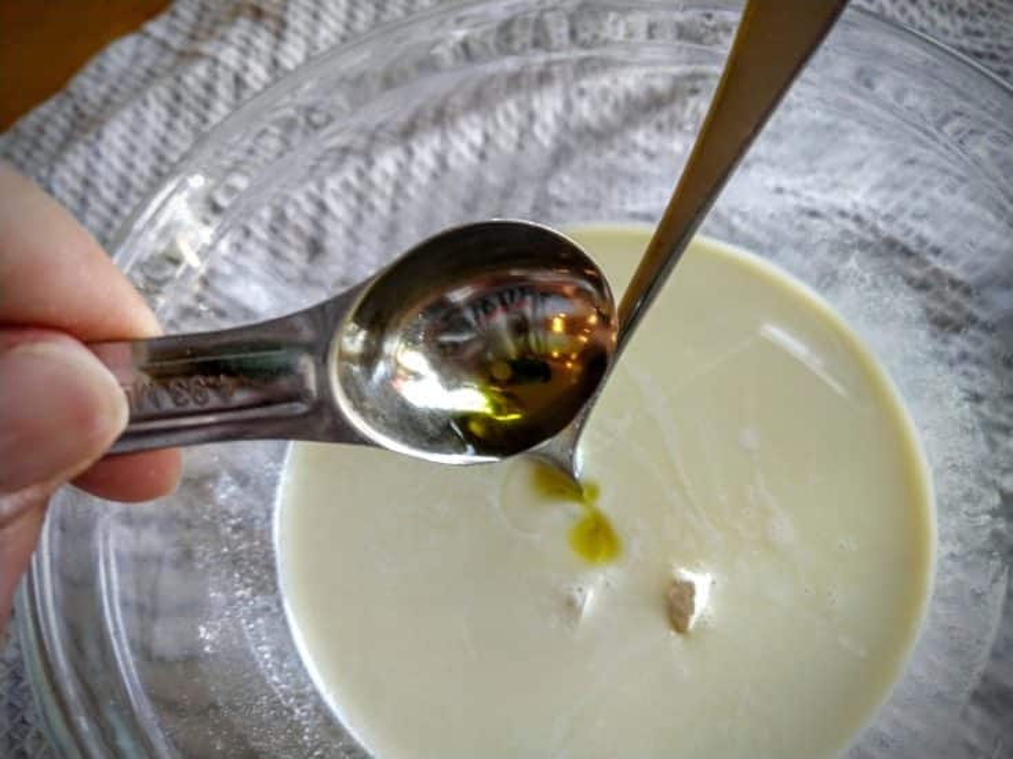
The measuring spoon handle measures 15mm across.
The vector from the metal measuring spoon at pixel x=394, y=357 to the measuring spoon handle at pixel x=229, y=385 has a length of 29mm.
